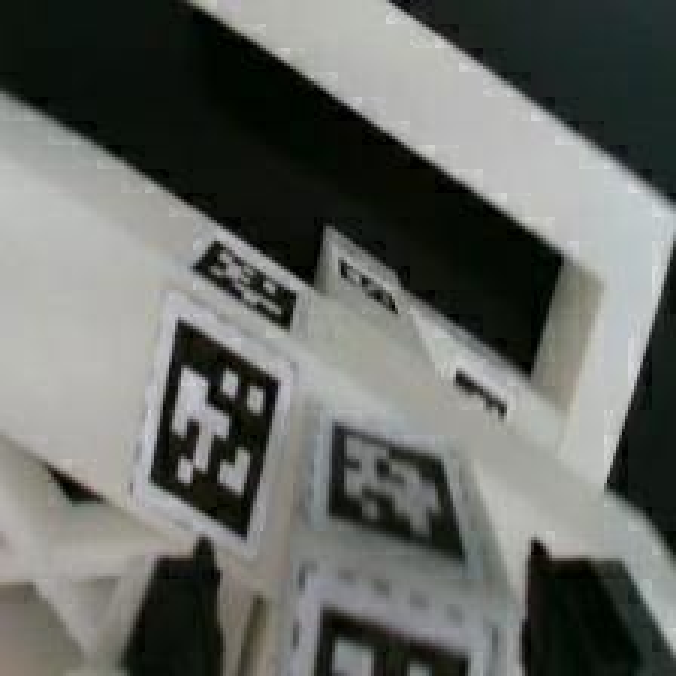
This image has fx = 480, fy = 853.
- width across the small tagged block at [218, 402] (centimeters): 2.6
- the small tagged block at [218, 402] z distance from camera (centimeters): 9.4
